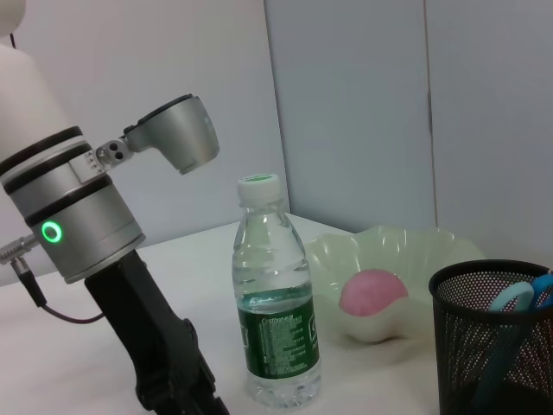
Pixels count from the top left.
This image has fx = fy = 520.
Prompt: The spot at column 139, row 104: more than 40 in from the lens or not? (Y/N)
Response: N

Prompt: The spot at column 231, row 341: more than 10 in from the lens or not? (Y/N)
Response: Y

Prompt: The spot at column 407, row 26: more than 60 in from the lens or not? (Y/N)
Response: N

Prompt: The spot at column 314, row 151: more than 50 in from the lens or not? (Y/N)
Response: N

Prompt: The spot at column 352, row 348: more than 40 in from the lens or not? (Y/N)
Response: N

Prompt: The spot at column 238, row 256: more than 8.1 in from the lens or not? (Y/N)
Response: Y

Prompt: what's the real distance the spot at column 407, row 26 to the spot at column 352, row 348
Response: 15.2 in

